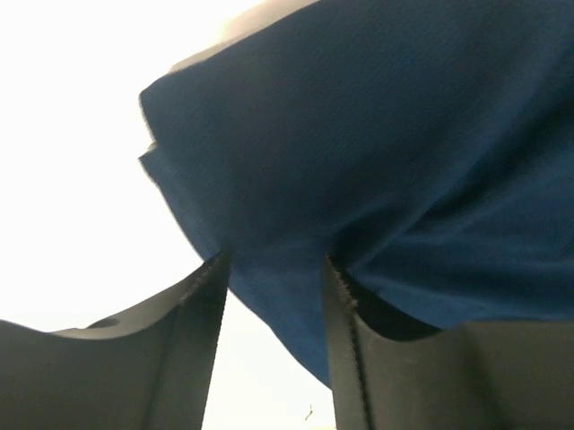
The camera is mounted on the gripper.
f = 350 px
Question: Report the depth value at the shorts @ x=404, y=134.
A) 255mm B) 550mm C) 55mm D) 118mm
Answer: D) 118mm

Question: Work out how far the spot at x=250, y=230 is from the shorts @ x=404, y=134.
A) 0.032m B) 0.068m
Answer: B) 0.068m

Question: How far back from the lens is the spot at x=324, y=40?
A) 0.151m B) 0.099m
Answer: B) 0.099m

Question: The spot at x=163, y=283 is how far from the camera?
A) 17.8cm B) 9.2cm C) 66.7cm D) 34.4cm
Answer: A) 17.8cm

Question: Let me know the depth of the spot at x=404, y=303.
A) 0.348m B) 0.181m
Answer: B) 0.181m

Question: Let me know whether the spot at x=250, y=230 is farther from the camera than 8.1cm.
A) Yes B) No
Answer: A) Yes

